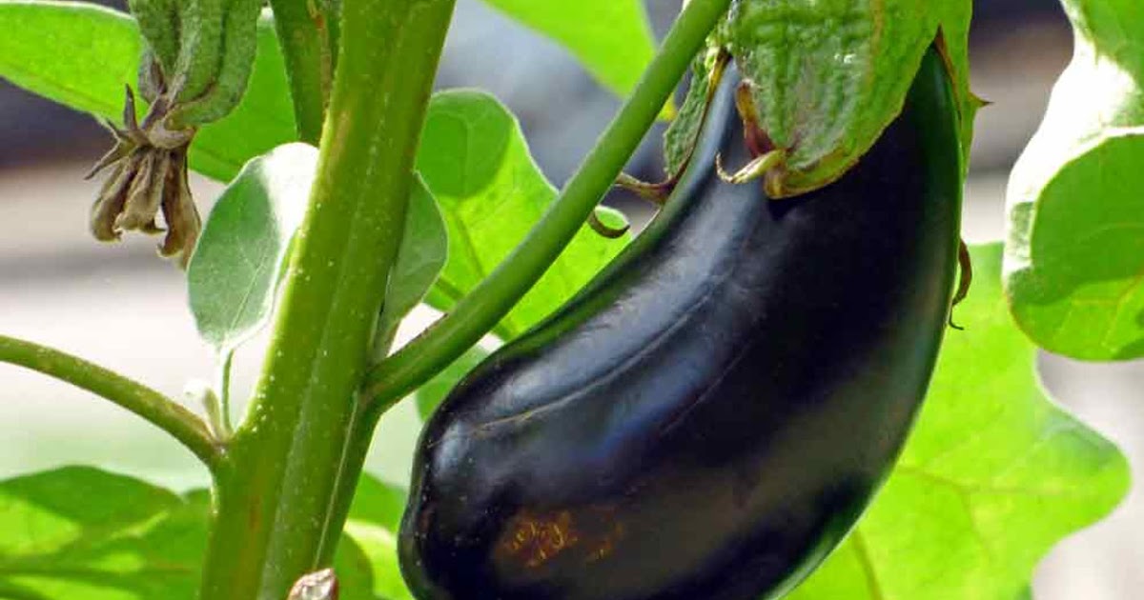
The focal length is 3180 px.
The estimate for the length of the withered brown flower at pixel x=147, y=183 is 3.6 cm.
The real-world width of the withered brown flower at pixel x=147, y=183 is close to 2.1 cm.
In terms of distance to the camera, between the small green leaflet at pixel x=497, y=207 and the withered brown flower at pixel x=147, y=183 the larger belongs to the small green leaflet.
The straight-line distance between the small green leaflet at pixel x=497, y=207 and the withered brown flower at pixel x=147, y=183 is 12.6 cm.
